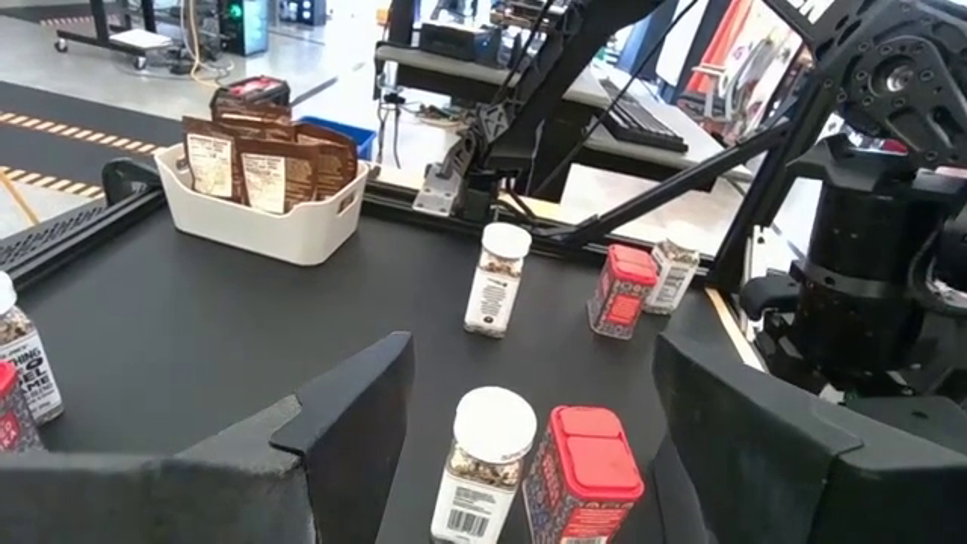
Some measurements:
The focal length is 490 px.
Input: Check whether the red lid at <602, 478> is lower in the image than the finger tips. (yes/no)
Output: Yes.
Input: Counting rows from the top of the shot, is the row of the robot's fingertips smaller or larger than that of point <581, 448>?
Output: Smaller.
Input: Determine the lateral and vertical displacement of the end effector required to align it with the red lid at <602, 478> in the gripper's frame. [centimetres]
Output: 5.5 cm right; 14.9 cm down.
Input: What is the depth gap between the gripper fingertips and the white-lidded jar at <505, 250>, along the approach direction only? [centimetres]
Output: About 33.5 cm.
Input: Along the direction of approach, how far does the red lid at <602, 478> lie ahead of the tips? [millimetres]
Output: About 128 mm.
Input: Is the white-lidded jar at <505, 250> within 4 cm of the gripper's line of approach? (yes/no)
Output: No.
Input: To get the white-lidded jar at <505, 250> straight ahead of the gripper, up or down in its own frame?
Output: Down.
